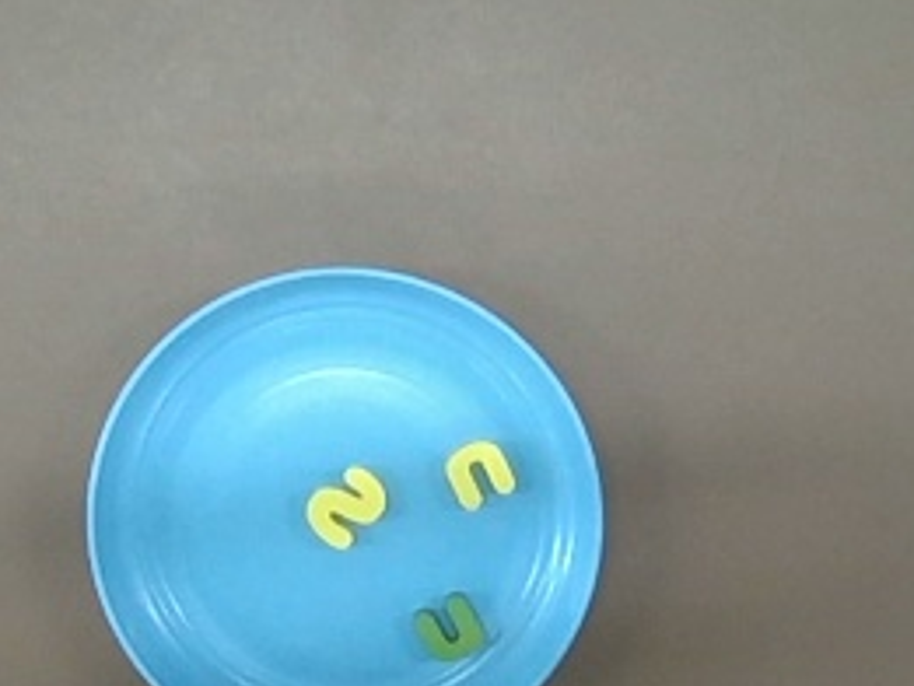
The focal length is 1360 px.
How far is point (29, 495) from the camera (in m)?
0.55
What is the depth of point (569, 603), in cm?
52.6
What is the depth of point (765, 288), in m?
0.53
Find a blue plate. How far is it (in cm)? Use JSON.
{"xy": [211, 621], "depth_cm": 54.3}
